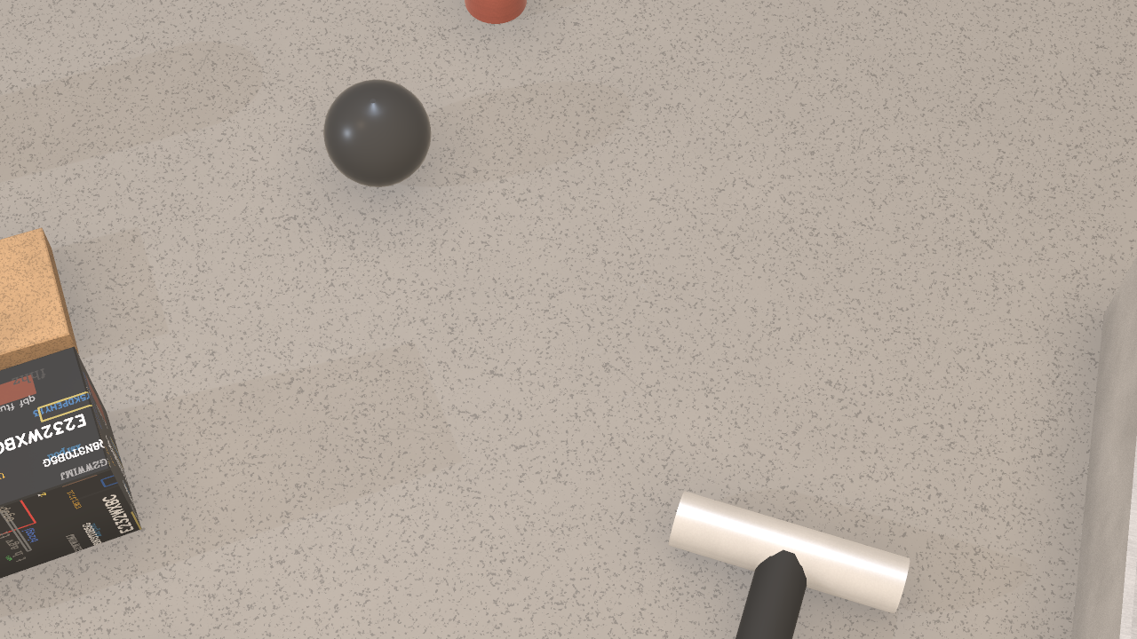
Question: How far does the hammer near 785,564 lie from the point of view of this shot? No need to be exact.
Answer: approx. 80 cm

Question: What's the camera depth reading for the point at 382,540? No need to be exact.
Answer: approx. 83 cm

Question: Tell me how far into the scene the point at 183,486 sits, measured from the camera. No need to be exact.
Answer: approx. 84 cm

